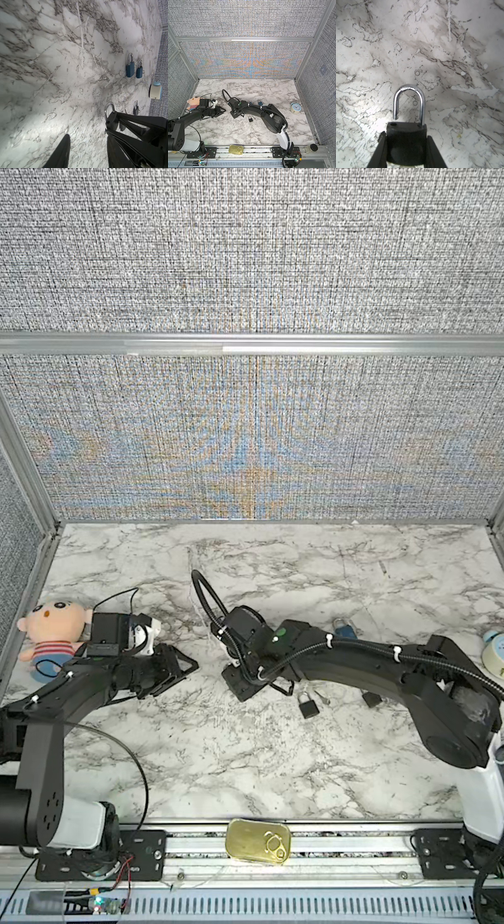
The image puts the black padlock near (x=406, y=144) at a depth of 8.4 centimeters.
